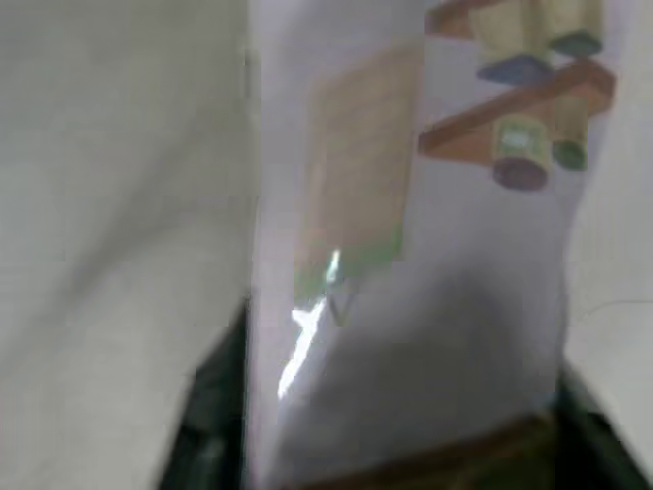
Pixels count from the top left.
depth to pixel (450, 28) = 6 centimeters.
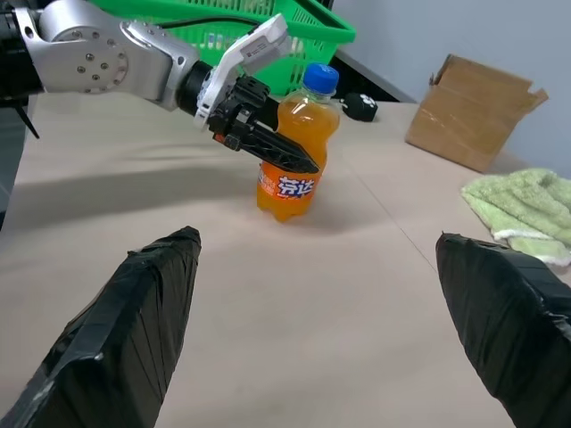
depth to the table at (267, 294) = 29 centimeters.
